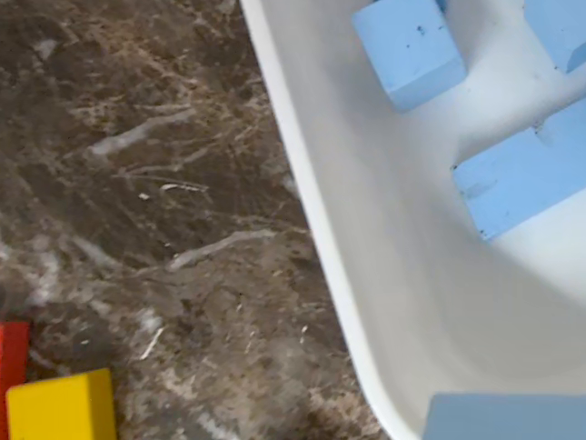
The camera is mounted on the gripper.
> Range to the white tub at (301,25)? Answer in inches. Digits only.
8.5
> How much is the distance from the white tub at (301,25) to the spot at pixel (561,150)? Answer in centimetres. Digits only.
9.9
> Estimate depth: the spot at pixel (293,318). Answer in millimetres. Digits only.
254
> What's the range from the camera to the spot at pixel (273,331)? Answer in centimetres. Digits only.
25.6
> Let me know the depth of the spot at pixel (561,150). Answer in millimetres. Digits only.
206
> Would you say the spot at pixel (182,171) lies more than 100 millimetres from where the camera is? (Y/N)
Y
